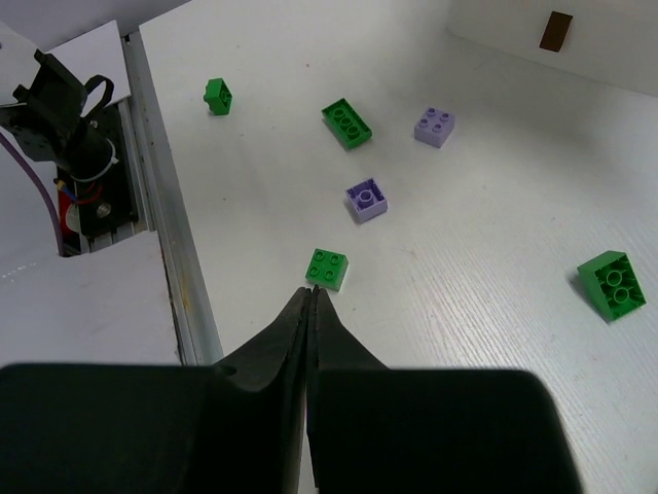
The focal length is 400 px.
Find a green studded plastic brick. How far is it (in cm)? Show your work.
Position in the image: (609, 278)
Endpoints: (597, 256), (626, 313)
Apparent span = √((626 - 597)² + (313 - 256)²) = 64 px
Actual span ≈ 5.1 cm
Distance = focal length · actual span / apparent span = 400 · 5.1 / 64 = 31.9 cm
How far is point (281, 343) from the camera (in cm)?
9.3
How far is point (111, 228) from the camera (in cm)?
48.0
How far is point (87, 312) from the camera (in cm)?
43.8
